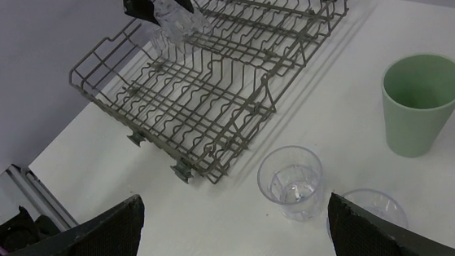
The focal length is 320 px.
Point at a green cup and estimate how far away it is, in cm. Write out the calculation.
Pixel: (423, 85)
Endpoints: (387, 143), (441, 55)
Size in the image = √((441 − 387)² + (143 − 55)²) = 103 px
True size ≈ 13.0 cm
Depth = focal length × true size / size in the image = 320 × 13.0 / 103 = 40.4 cm
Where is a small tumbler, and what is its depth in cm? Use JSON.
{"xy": [290, 172], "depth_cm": 46.5}
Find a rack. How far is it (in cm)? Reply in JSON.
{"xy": [201, 100], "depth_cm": 63.4}
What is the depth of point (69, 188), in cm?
63.9
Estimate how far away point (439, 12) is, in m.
0.561
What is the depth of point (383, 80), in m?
0.377
